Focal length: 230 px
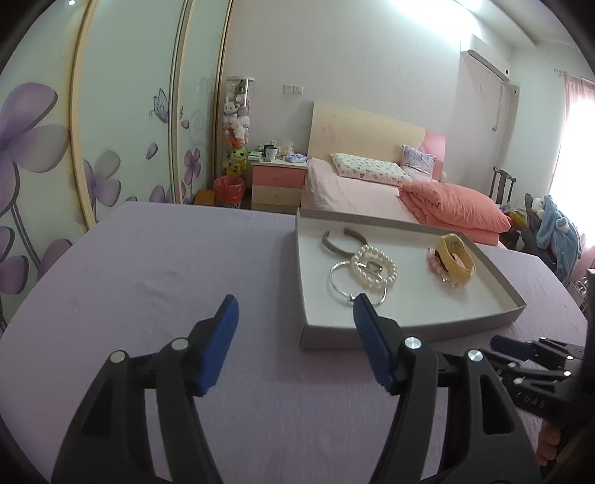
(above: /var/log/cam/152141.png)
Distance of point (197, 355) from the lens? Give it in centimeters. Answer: 6.3
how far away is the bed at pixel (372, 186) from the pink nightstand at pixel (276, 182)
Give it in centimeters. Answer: 78.8
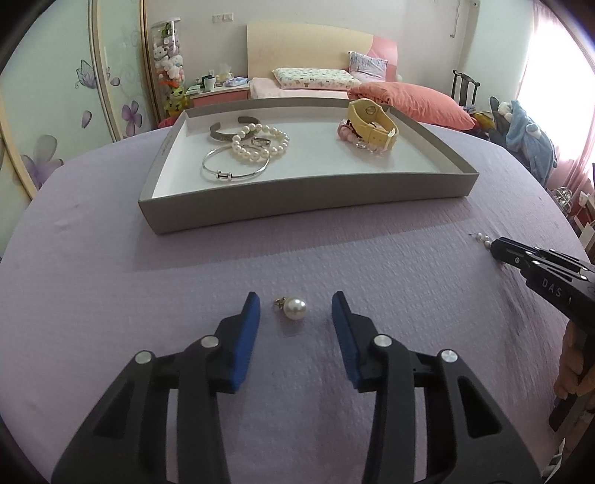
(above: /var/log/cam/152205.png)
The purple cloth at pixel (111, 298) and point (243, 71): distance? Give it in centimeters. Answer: 216.0
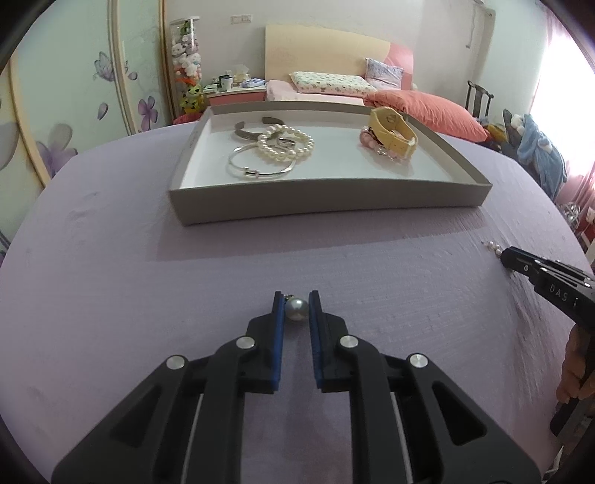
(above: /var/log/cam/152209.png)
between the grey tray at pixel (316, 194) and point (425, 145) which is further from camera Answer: point (425, 145)
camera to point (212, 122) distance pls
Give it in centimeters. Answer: 27.6
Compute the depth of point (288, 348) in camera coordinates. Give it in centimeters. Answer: 11.5
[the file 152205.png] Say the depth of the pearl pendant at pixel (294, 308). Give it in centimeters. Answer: 12.1
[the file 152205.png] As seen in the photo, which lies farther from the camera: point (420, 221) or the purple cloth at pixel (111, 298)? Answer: point (420, 221)
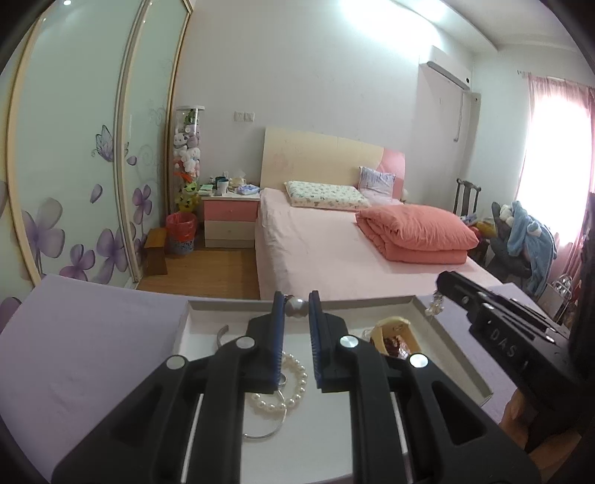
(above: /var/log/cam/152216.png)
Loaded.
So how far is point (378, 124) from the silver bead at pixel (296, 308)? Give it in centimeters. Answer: 243.1
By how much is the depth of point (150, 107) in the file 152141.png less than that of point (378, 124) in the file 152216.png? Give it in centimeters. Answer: 120.0
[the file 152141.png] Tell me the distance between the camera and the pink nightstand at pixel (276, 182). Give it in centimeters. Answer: 187.7
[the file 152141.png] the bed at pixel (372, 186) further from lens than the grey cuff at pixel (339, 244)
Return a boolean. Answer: True
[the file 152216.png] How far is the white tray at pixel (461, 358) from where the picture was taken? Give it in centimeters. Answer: 20.5
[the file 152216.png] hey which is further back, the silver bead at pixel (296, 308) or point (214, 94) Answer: point (214, 94)
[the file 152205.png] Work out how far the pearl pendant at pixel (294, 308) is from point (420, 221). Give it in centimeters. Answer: 13.7
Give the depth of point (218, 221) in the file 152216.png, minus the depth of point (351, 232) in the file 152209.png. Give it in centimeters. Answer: 161.6
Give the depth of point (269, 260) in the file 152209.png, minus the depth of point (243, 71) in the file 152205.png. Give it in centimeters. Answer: -141.9
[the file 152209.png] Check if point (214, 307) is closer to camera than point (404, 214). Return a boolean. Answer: True
